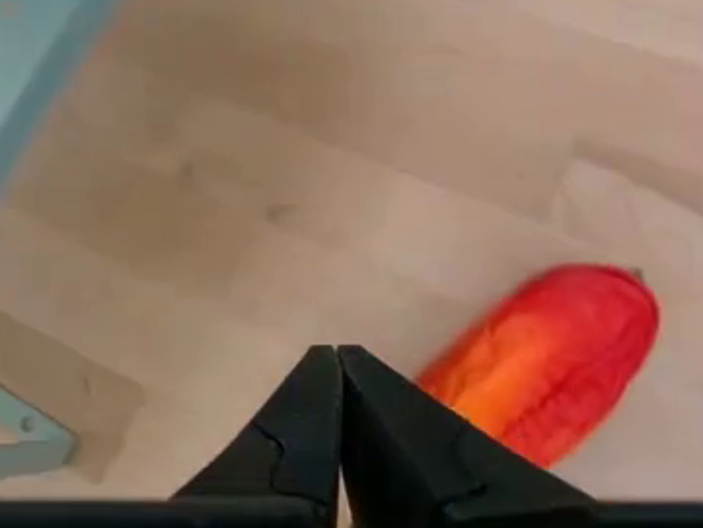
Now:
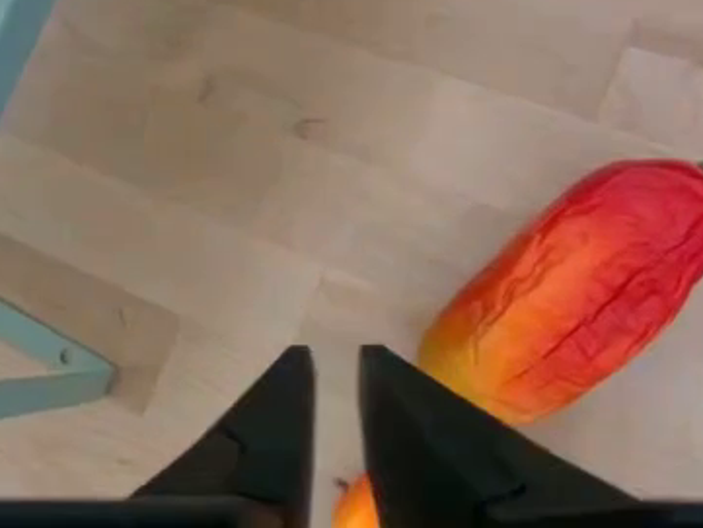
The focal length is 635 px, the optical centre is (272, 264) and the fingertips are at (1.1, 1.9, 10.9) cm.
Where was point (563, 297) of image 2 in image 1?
[511, 387]
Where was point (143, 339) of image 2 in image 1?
[105, 409]
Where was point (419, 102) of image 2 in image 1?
[381, 196]
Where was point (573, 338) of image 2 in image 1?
[519, 426]
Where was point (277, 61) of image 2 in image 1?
[252, 150]
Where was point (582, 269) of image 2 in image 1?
[528, 363]
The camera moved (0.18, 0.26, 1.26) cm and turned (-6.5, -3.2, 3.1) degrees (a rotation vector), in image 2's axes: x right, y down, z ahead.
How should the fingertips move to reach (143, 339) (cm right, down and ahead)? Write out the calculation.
In image 1: (105, 409)
Lens distortion: small
With the camera's turn undone = (105, 409) rotated by (6.5, 3.2, -3.1) degrees = (151, 341)
Parallax in x = 151 - 143 = 8 px, too small to triangulate
Estimated depth ≈ 29.2 cm
Right of the camera = (x - centre x) * depth / focal length = (143 - 272) * 29.2 / 635 = -5.9 cm
Down from the camera = (y - centre y) * depth / focal length = (339 - 264) * 29.2 / 635 = 3.4 cm
From the fingertips = (right, down, depth) - fingertips = (-5.9, 3.4, 29.2) - (1.1, 1.9, 10.9) = (-7.0, 1.5, 18.3) cm
Would the fingertips close on that exact spot? no
